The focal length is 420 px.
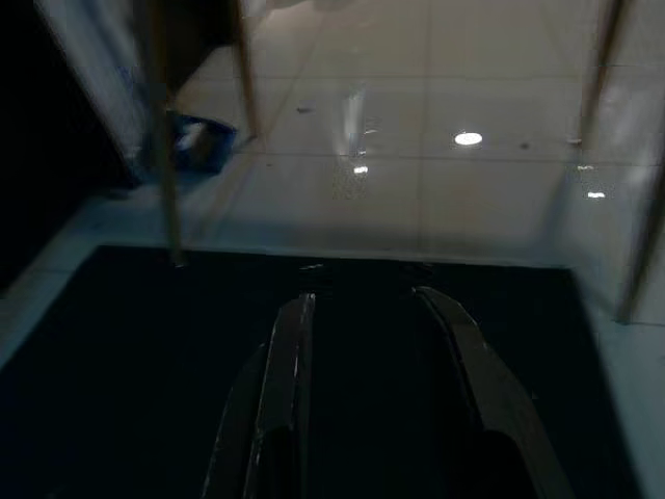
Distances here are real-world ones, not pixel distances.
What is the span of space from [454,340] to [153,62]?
2.935 ft

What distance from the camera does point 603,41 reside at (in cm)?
102.9

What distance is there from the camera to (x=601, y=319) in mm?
907

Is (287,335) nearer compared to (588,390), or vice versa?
(287,335)

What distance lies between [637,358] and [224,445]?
1018 millimetres

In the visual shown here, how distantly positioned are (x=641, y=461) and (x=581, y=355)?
197 mm

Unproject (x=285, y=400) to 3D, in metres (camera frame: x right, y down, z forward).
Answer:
(-0.008, 0.026, 0.071)

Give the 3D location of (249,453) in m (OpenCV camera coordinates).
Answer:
(-0.013, 0.031, 0.063)

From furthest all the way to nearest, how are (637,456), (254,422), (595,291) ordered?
(595,291) → (637,456) → (254,422)

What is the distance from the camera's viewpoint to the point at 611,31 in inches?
39.56

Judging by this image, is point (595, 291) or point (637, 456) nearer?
point (637, 456)

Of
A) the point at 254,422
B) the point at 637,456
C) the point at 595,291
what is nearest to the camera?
the point at 254,422

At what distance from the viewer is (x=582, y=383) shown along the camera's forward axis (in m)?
0.821

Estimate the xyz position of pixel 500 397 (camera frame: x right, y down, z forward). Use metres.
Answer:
(0.027, 0.025, 0.070)

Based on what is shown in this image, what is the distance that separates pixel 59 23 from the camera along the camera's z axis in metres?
1.064

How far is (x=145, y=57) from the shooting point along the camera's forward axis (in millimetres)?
793

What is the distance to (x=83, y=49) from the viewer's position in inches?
44.81

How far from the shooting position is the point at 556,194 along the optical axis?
1176mm

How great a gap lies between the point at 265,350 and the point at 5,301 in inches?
52.94

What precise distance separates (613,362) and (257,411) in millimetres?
985

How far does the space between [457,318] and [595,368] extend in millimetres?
923

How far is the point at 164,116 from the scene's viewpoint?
0.886m

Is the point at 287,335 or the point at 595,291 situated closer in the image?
the point at 287,335
